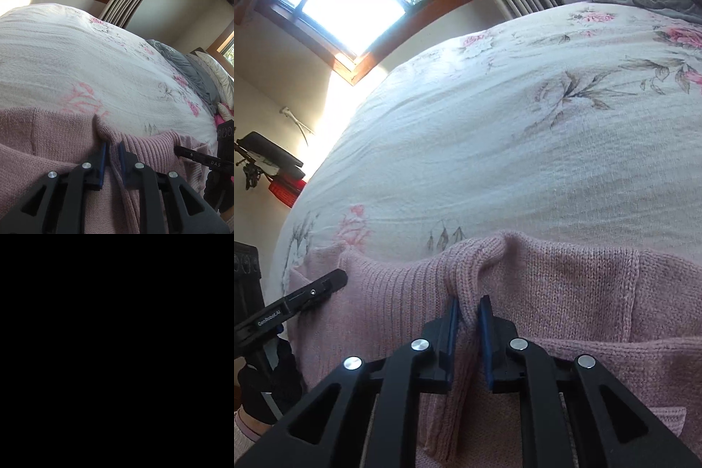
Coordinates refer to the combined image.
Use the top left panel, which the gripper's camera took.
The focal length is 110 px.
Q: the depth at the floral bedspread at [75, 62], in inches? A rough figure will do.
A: 6 inches
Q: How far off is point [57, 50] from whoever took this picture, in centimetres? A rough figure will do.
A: 15 centimetres
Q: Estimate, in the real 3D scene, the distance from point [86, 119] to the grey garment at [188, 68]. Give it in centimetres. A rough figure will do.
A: 96 centimetres
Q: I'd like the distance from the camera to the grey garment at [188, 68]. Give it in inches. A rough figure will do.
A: 28 inches
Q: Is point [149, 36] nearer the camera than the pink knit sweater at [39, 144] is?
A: Nope
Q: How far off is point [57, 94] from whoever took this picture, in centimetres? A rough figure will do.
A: 12 centimetres
